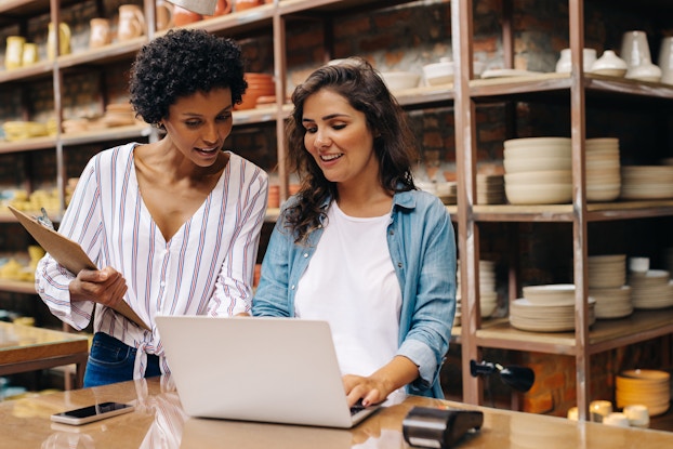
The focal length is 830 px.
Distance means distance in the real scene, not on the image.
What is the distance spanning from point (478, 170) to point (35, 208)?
2.86 metres

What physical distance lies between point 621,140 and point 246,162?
2284 millimetres

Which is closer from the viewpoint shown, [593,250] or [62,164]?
[593,250]

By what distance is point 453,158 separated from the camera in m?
3.55

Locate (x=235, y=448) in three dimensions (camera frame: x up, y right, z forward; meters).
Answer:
(-0.35, -0.16, 1.29)

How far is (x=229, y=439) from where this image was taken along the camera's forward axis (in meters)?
1.34

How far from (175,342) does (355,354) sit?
484 mm

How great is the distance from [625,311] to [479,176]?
81cm

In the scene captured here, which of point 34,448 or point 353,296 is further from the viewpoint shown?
point 353,296

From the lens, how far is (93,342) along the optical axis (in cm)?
201

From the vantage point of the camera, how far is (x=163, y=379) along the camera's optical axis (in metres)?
1.80

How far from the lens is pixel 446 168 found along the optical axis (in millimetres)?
3561

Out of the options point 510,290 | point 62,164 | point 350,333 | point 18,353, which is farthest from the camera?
point 62,164

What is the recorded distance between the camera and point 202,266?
1960mm

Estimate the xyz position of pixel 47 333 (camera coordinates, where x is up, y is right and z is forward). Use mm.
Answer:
(-337, -894, 2564)

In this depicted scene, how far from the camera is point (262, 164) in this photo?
4.31 metres

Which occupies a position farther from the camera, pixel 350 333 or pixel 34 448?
pixel 350 333

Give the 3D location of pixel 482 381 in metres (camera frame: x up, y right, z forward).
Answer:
(-0.57, 0.53, 3.02)

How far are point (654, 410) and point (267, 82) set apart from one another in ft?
7.03

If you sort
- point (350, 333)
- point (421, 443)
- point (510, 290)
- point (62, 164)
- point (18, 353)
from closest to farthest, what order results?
point (421, 443) < point (350, 333) < point (18, 353) < point (510, 290) < point (62, 164)

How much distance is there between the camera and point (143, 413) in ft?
4.94

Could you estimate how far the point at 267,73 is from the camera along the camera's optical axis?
13.9 feet

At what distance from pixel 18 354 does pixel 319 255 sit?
1018mm
